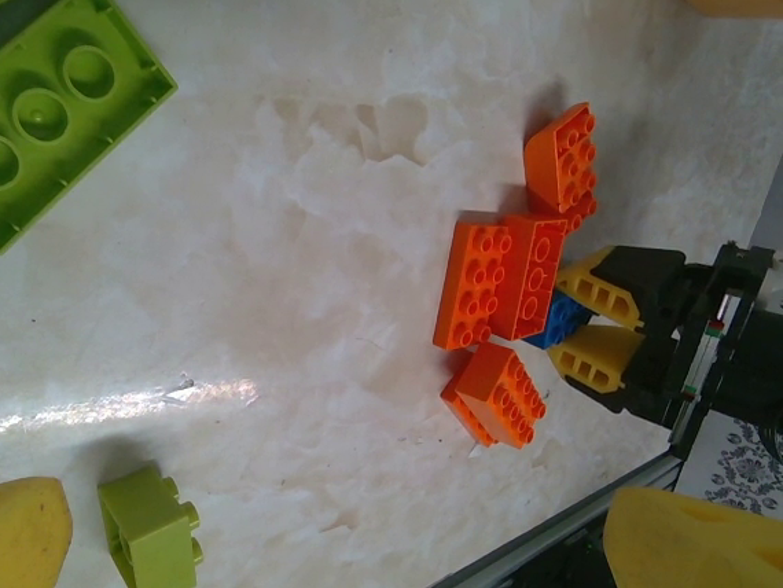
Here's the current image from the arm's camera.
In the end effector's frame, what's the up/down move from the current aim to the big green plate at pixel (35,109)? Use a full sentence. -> In the end effector frame, the vertical misalignment between the approach axis and the big green plate is 5.9 cm up.
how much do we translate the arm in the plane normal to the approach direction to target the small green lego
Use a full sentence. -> Relative to where the gripper currently aims, the small green lego lies 5.7 cm left and 6.3 cm down.
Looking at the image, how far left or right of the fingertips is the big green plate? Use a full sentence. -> I need to move sideways to line up with the big green plate, and the move is 7.5 cm left.
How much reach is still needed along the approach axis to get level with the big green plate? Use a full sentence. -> Depth-wise, along the approach, the big green plate lies in front of the fingers by 7.0 cm.
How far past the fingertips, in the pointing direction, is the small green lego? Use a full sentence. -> To be level with the small green lego, the gripper must still advance 4.8 cm.
